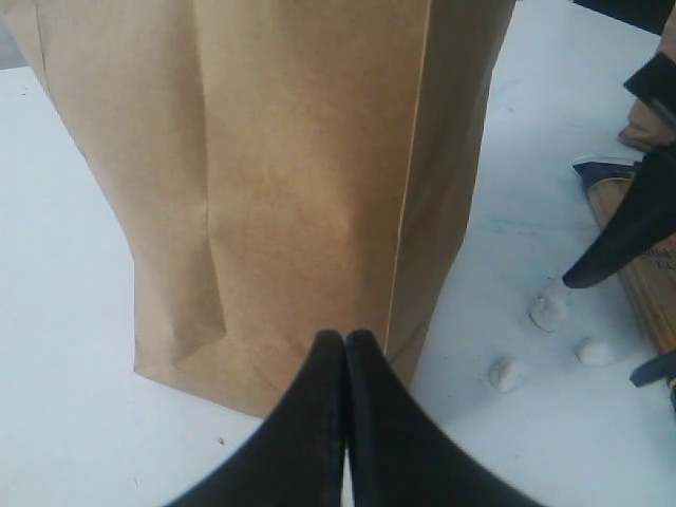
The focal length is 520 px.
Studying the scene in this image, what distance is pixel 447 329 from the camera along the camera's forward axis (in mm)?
339

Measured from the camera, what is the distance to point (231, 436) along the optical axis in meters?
0.274

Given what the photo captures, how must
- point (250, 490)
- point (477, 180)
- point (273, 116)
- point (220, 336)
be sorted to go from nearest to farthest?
point (250, 490) → point (273, 116) → point (220, 336) → point (477, 180)

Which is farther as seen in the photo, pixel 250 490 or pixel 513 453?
pixel 513 453

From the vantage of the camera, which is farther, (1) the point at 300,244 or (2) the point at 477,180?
(2) the point at 477,180

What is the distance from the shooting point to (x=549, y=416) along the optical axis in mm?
292

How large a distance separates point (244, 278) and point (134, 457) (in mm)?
121

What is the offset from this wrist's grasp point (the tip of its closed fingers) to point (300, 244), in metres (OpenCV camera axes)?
(-0.015, -0.026, 0.076)

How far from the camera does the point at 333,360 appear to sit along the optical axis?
99 millimetres

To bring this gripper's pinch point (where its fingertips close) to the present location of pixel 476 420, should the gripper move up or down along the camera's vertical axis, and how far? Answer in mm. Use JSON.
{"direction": "down", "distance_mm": 73}

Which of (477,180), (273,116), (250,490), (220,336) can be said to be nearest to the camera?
(250,490)

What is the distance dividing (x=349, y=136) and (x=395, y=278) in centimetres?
5.3

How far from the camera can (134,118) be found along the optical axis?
0.202m

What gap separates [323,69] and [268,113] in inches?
1.09

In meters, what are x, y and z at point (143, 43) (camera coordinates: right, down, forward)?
(-0.070, -0.068, 0.191)

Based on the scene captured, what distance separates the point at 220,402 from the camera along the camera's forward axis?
0.932 ft

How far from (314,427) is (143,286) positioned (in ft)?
0.648

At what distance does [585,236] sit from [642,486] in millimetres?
213

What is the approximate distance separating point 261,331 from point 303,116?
0.101 metres

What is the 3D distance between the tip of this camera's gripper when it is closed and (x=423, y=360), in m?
0.211

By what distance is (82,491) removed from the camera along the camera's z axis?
0.814 ft

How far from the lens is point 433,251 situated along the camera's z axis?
217mm

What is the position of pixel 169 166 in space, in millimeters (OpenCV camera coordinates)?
(-66, -25, 206)

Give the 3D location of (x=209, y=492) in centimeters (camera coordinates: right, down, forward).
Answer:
(-1.5, 3.1, 6.1)

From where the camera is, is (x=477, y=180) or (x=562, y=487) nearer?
(x=562, y=487)

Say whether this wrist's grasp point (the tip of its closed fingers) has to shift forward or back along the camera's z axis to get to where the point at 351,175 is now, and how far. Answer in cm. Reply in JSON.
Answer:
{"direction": "forward", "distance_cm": 5.6}

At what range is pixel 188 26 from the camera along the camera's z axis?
185mm
